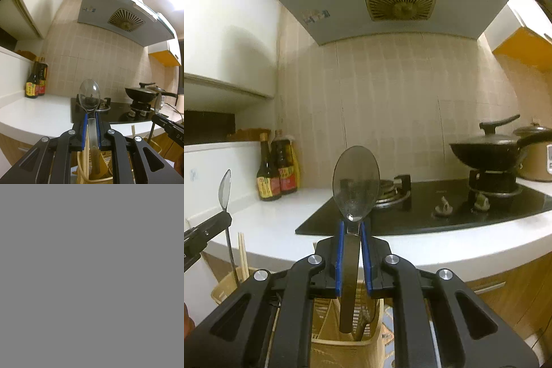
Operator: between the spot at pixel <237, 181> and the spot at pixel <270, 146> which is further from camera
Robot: The spot at pixel <270, 146>.
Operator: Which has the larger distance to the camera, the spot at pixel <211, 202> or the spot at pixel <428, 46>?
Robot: The spot at pixel <428, 46>.
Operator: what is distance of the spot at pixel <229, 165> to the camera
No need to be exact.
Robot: 48 centimetres.
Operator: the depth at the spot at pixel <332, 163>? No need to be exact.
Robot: 81 centimetres.
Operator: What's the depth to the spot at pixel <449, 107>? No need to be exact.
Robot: 70 centimetres.
